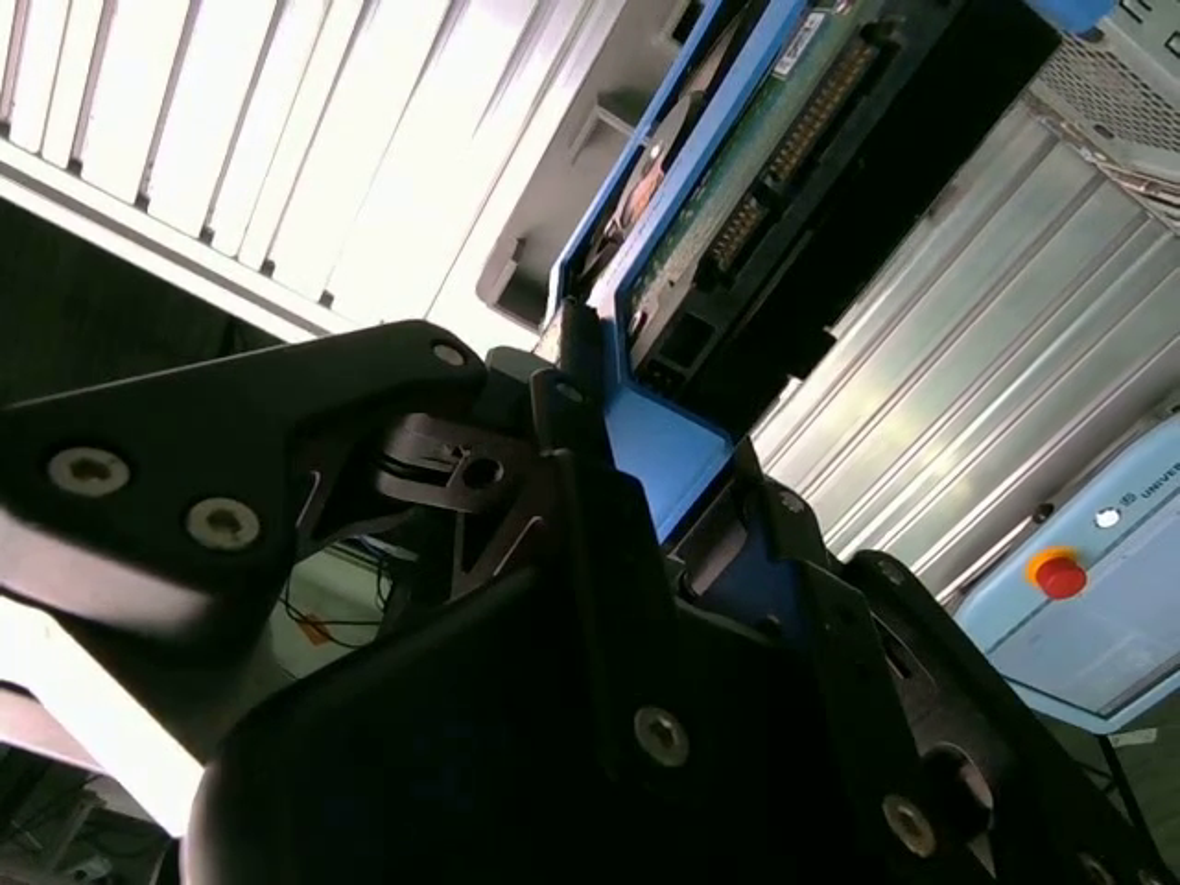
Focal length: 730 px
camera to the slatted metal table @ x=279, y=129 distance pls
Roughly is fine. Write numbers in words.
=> four hundred fourteen millimetres
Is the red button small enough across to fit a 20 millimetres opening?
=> nope
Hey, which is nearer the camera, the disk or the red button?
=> the disk
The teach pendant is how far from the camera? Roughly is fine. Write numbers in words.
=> five hundred sixty-one millimetres
